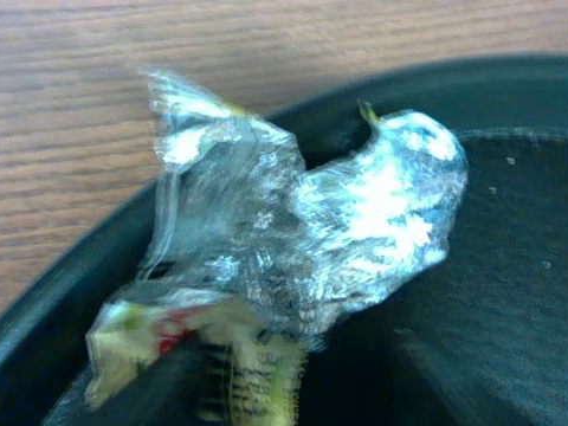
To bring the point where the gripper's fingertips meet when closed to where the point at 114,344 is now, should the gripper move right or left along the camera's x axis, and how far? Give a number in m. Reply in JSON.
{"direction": "left", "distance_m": 0.037}

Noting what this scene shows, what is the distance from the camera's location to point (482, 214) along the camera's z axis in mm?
118

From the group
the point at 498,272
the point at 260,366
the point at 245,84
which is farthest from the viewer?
the point at 245,84

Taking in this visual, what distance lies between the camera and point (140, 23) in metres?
0.151

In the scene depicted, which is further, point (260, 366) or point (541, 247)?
point (541, 247)

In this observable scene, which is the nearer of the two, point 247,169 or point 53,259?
point 247,169

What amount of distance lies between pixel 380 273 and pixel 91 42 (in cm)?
13.7

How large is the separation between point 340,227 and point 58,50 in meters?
0.130

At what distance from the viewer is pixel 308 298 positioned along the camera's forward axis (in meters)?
0.080

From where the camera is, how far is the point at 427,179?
0.092 m

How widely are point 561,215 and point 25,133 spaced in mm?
177

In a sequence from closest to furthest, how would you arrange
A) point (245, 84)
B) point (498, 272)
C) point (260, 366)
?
1. point (260, 366)
2. point (498, 272)
3. point (245, 84)

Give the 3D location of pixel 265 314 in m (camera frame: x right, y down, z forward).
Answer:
(-0.004, 0.021, 0.080)

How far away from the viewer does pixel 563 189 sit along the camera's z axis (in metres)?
0.122

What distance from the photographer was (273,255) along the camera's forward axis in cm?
8.3

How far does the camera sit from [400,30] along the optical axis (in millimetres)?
152

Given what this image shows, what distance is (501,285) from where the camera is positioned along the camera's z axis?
11.0 cm

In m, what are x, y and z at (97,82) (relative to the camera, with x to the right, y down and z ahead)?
(-0.066, -0.046, 0.139)

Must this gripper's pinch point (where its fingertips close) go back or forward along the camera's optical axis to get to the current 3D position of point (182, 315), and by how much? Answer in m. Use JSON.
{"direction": "back", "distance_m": 0.017}

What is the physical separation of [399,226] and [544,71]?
0.080m

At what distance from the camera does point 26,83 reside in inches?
5.46

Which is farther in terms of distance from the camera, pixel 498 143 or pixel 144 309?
pixel 498 143

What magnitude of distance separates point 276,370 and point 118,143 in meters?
0.092

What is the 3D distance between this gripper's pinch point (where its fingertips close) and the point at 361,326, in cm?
1.7

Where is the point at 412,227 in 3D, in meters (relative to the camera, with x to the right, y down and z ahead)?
(0.030, 0.003, 0.088)

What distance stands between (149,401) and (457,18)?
6.84 inches

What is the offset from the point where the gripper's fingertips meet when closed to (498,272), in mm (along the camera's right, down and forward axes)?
(61, -16, 16)
